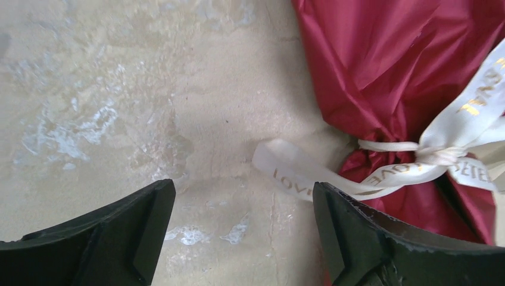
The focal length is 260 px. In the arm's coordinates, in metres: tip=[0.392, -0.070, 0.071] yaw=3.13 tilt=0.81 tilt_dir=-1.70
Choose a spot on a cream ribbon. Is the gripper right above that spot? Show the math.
Cream ribbon: at (467, 126)
Spot straight below the gripper: (237, 171)
Offset right in the image ≈ 0.134 m
Offset up in the image ≈ 0.037 m
Image right, in the arm's axes = (cos(yaw), sin(yaw)) = (cos(3.13), sin(3.13)) = (-1.000, 0.012)
Image up, in the arm's axes = (-sin(yaw), cos(yaw)) = (-0.012, -1.000)
Move = offset right × image right + offset up × image up = 0.134 × (-1.000, 0.012) + 0.037 × (-0.012, -1.000) = (-0.134, -0.035) m
New position = tip + move = (0.392, -0.070) + (-0.134, -0.035) = (0.258, -0.105) m
Length of the move = √((-0.134)² + (-0.035)²) = 0.138 m
Lined up (within 0.02 m)? 0.138 ≥ 0.02, so no
